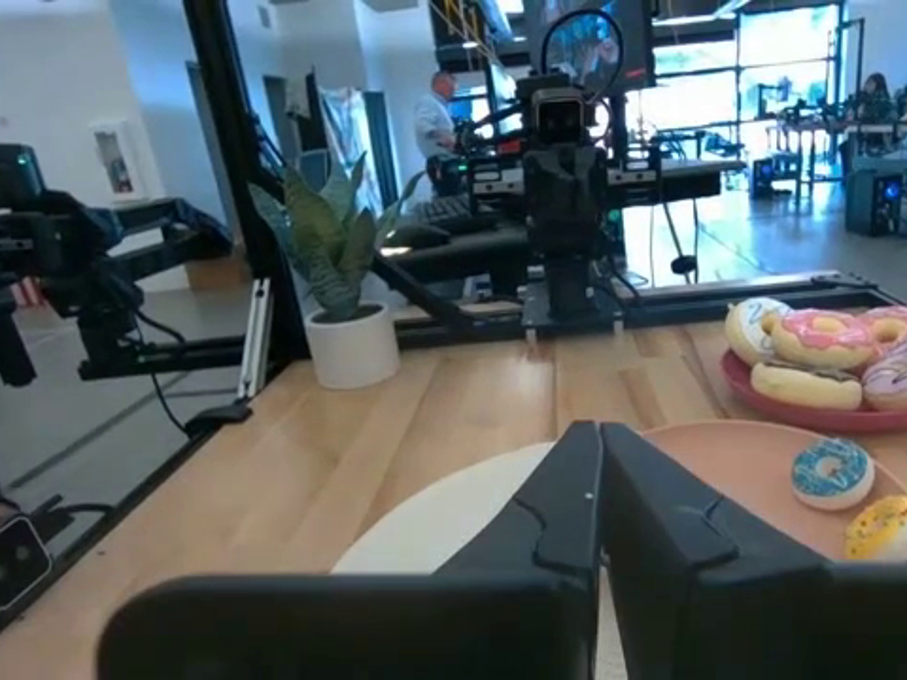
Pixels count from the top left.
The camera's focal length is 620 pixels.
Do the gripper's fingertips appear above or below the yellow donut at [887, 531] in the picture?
Above.
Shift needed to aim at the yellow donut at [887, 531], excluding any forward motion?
0.158 m to the right / 0.136 m down.
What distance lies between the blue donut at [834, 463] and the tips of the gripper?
Roughly 0.320 m.
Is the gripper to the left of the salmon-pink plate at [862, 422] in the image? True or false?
True.
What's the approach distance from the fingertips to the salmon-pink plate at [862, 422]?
Roughly 0.308 m.
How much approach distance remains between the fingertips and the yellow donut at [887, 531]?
Roughly 0.155 m.
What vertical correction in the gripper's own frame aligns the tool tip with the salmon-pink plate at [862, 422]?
0.156 m down.
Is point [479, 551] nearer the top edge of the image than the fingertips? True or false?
False.
